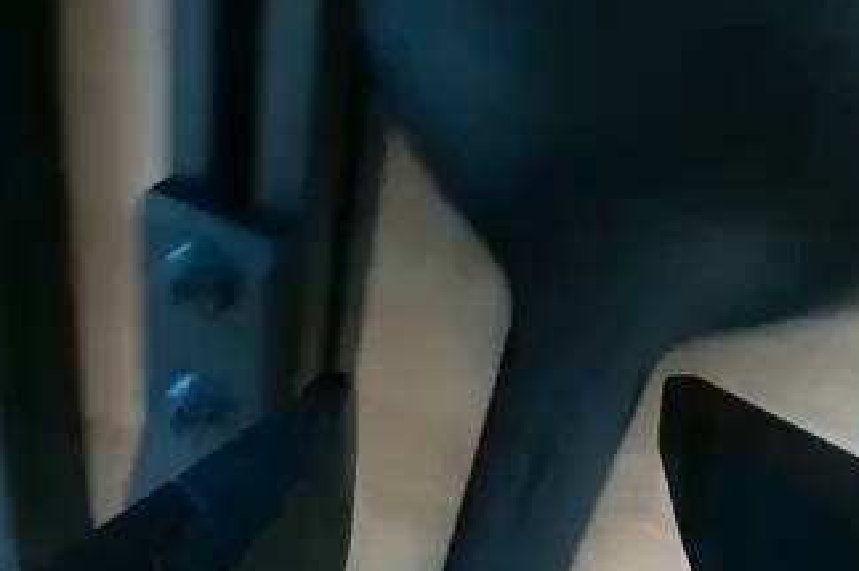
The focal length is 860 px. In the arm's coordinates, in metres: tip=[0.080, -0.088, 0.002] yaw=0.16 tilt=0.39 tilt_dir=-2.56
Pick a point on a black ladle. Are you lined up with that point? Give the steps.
Black ladle: at (783, 9)
Going straight down, the gripper lands at: (526, 381)
Gap right in the image ≈ 0.024 m
Gap up in the image ≈ 0.050 m
Image right, in the arm's axes = (cos(yaw), sin(yaw)) = (cos(0.16), sin(0.16)) = (0.987, 0.159)
Image up, in the arm's axes = (-sin(yaw), cos(yaw)) = (-0.159, 0.987)
Move = gap right · image right + gap up · image up = 0.024 · (0.987, 0.159) + 0.050 · (-0.159, 0.987) = (0.016, 0.053) m
Target = tip + move = (0.080, -0.088) + (0.016, 0.053) = (0.096, -0.035) m
Distance to move = √(0.016² + 0.053²) = 0.055 m
Lined up (within 0.02 m)? 0.055 ≥ 0.02, so no
